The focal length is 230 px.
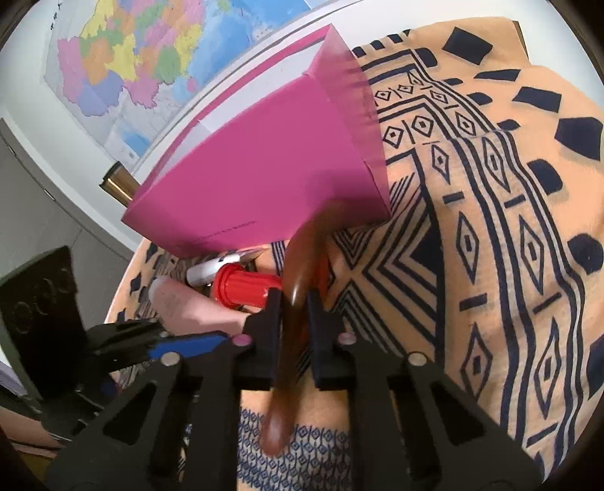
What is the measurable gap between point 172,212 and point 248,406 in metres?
0.171

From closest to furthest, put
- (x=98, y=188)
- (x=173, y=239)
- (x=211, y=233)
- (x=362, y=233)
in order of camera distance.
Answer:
(x=362, y=233) < (x=211, y=233) < (x=173, y=239) < (x=98, y=188)

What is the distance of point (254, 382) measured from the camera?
6.7cm

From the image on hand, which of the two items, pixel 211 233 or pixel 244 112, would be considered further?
pixel 211 233

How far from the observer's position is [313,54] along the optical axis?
0.783 feet

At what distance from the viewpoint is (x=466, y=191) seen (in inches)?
4.54

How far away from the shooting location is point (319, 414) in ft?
0.315

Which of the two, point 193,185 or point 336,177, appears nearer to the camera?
point 336,177

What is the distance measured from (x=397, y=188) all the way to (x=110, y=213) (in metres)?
1.419

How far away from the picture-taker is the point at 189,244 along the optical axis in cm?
24.8

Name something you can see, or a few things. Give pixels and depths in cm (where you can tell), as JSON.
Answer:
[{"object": "wooden comb", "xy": [298, 272], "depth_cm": 11.7}, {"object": "white tube", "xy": [211, 270]}, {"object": "pink box", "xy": [264, 181], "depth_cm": 13.9}, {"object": "red corkscrew", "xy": [245, 289], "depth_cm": 15.6}, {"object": "pink tube", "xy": [188, 306], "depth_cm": 18.7}]

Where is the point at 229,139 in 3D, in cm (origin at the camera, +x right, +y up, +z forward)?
(-3.4, 5.2, 11.4)

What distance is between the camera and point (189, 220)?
19.8 centimetres

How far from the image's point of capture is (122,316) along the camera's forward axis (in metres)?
0.334

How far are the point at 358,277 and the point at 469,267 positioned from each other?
0.220 ft

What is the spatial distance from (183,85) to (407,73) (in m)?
0.414

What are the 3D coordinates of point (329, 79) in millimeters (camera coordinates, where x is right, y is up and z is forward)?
(18, 78, 95)

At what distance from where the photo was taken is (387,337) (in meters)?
0.104
